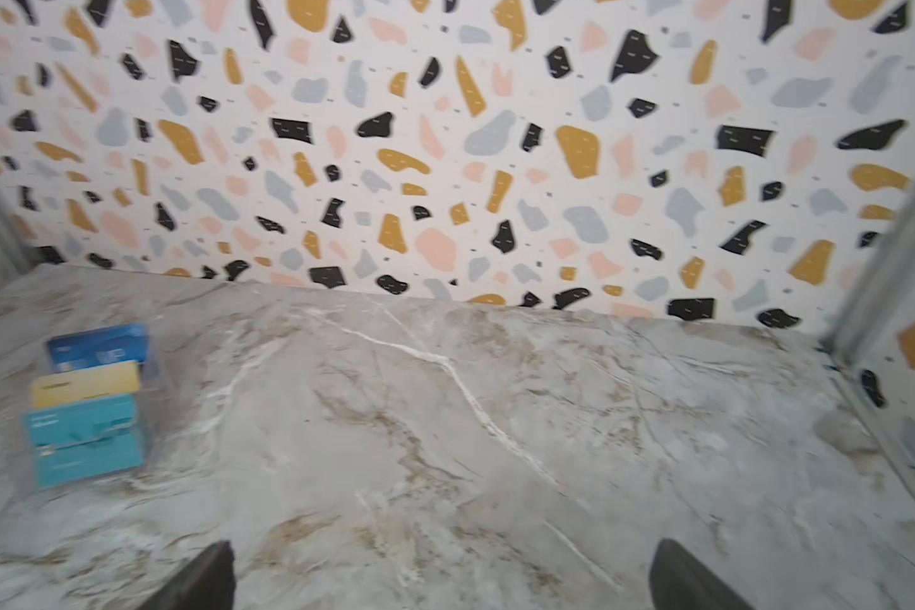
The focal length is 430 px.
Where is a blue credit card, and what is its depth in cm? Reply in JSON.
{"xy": [109, 344], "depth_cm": 41.7}
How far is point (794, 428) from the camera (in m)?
0.399
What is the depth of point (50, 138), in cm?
58.3
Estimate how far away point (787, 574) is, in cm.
30.5
